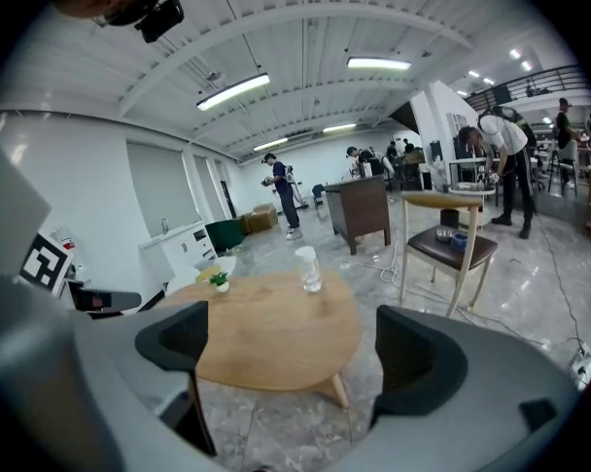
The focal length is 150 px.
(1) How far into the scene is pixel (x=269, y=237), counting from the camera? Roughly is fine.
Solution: About 3.1 m.
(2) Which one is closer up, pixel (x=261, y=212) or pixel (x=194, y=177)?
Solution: Pixel (x=194, y=177).
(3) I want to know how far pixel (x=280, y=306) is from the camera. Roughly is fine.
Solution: About 0.5 m.
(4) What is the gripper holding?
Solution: Nothing.
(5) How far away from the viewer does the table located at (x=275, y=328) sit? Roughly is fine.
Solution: About 0.4 m.
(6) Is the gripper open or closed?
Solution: Open.
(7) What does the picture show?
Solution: A fisheye view from a gripper shows a pale wooden table with a clear container and a small green plant on it, in a bright white room with chairs, a brown desk and several people.
